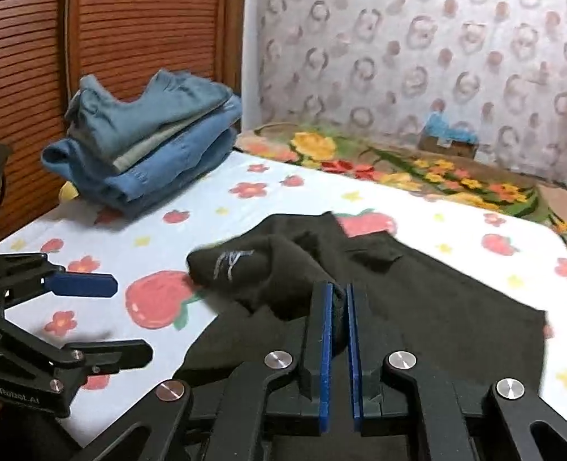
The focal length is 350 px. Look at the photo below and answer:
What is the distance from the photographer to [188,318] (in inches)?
11.25

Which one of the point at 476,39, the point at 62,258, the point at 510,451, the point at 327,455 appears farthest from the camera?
the point at 476,39

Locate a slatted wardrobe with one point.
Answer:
[57, 15]

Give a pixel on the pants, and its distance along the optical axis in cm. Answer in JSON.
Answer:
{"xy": [425, 304], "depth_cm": 29.2}

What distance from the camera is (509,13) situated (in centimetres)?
142.9

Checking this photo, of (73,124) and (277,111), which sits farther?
(277,111)

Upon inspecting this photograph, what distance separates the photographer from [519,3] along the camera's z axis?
136.2cm

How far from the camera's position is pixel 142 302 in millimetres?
305

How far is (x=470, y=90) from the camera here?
5.822ft

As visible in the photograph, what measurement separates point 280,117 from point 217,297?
240.7cm

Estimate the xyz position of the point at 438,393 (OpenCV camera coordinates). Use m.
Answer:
(0.031, 0.035, 0.064)

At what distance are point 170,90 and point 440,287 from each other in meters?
0.453

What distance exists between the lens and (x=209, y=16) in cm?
122.5

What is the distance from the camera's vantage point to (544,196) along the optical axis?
111.3 cm

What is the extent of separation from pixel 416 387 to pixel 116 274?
1.109 ft

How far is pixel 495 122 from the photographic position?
1769 mm

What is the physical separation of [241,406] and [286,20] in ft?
8.371

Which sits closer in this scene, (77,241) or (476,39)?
(77,241)

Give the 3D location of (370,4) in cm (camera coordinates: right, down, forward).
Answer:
(49.2, -138.4, 182.9)
